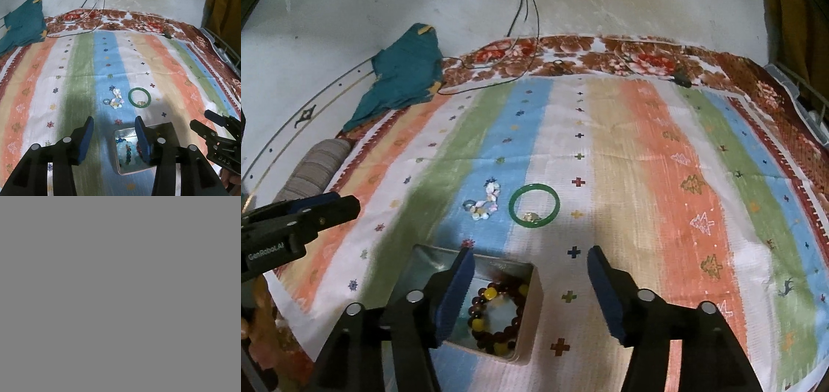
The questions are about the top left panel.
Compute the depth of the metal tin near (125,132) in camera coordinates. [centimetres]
23.8

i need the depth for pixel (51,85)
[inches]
12.7

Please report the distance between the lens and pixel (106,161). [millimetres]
227

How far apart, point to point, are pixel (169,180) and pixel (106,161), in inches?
8.5

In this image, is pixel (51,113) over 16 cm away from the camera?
yes

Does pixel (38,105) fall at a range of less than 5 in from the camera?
no

